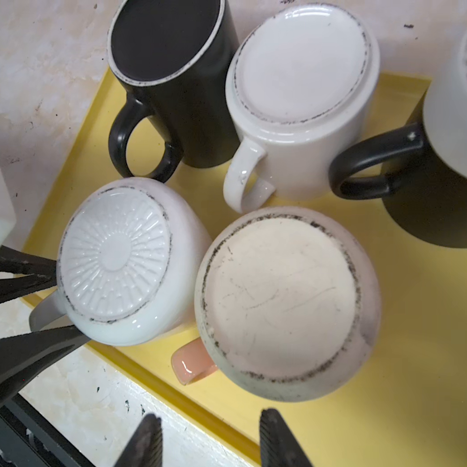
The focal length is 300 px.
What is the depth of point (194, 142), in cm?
22.2
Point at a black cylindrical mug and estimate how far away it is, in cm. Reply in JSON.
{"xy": [173, 70], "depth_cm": 17.1}
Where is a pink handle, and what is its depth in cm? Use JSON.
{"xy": [194, 362], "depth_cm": 17.3}
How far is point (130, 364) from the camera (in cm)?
24.4
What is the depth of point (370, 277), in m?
0.124
